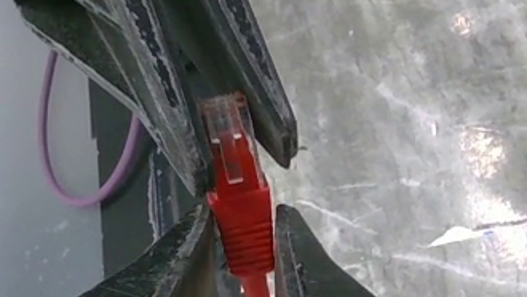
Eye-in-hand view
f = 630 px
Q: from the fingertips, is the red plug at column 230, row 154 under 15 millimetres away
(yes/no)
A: No.
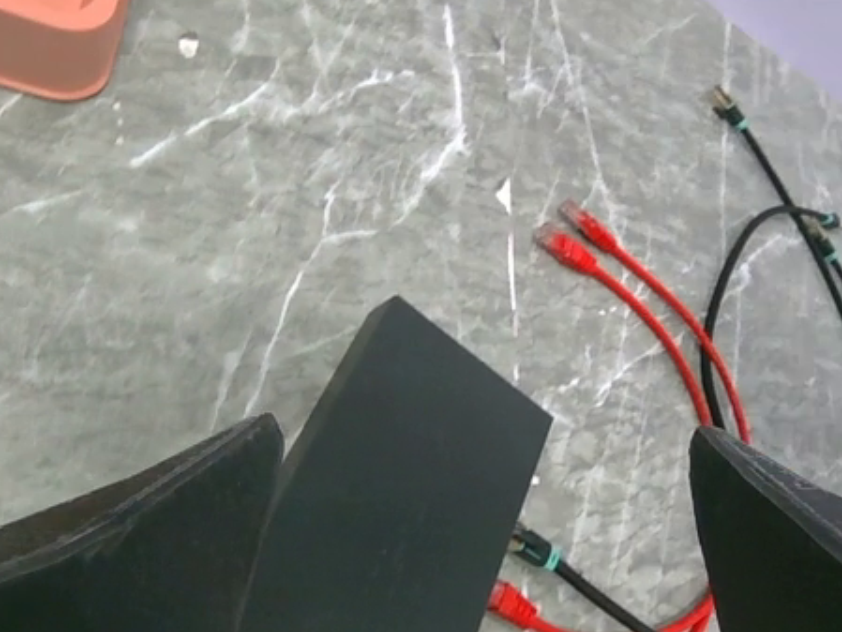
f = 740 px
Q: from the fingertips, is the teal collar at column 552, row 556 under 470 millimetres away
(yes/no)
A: Yes.
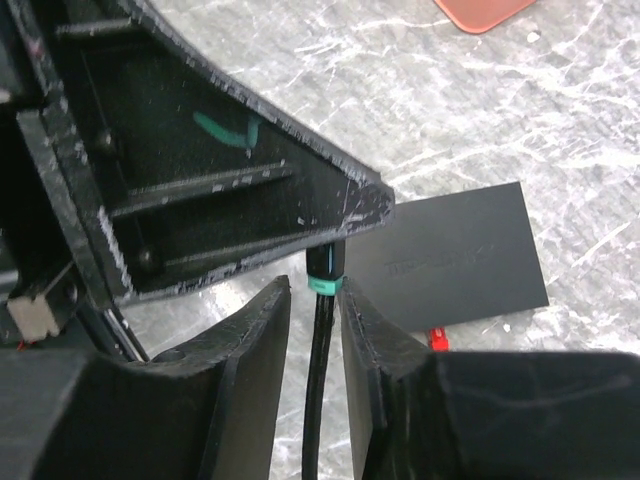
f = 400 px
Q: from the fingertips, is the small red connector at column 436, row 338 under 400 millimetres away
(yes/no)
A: Yes.
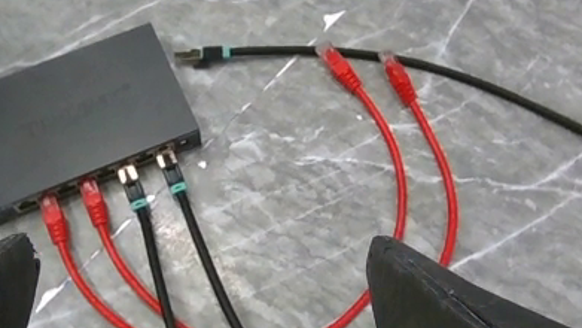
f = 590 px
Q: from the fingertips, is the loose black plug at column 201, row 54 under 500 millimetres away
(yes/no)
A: Yes.
